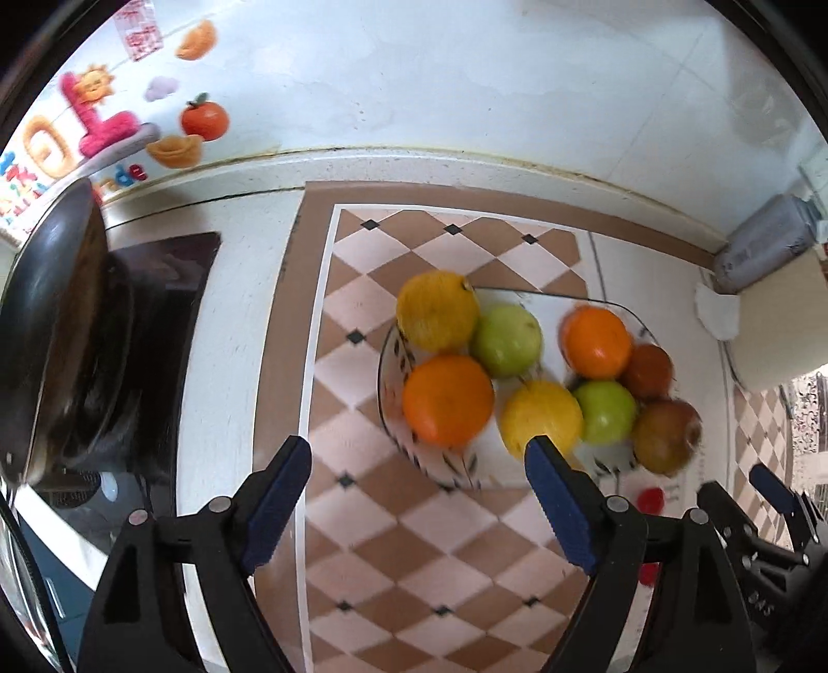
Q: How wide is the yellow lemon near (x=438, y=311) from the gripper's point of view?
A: 5.4 cm
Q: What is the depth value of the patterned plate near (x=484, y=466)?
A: 22.8 cm
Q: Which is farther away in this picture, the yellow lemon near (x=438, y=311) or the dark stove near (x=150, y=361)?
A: the dark stove
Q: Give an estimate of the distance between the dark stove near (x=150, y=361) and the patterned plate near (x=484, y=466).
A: 33.8 cm
